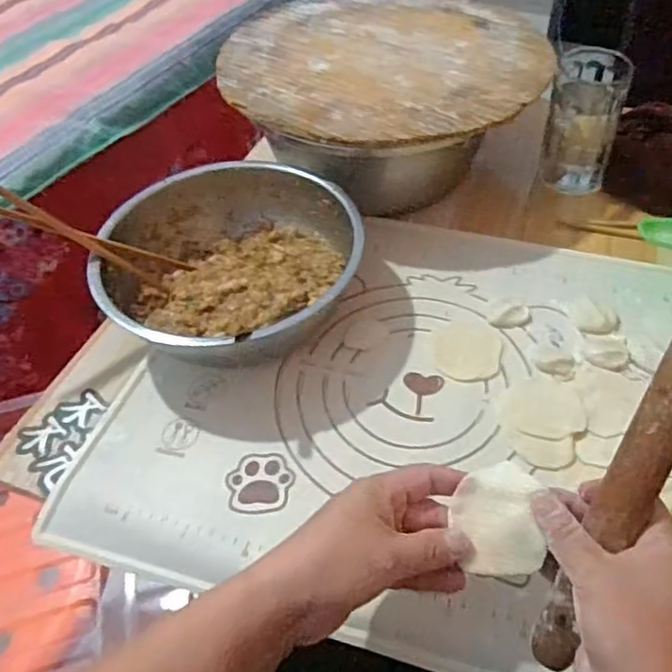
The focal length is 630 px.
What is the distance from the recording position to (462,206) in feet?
2.257

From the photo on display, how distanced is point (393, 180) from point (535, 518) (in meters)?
0.406

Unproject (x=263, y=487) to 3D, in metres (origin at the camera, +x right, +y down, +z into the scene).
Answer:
(-0.052, 0.112, 0.491)

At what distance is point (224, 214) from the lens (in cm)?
64.7

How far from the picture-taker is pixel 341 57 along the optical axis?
25.91 inches

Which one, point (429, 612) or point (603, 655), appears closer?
point (603, 655)

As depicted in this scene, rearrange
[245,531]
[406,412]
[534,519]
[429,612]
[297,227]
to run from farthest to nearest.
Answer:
[297,227] > [406,412] > [245,531] > [429,612] > [534,519]

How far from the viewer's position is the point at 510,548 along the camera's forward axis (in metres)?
0.370

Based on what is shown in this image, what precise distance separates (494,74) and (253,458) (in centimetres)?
44.3

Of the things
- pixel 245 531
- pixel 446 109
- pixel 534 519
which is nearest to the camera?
pixel 534 519

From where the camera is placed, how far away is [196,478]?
0.502 m

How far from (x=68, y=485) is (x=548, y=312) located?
42.6 centimetres

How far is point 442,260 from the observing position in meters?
0.633

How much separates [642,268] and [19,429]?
57.2cm

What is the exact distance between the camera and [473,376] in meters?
0.535

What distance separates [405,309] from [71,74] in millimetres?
772

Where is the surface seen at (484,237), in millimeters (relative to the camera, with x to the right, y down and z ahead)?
(160, -106, 654)

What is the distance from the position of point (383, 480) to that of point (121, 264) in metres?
0.325

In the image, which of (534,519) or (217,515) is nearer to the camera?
(534,519)

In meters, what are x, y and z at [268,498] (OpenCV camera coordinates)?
(-0.048, 0.118, 0.484)

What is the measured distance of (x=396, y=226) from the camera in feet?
2.227

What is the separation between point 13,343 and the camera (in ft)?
3.056

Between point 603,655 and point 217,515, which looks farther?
point 217,515
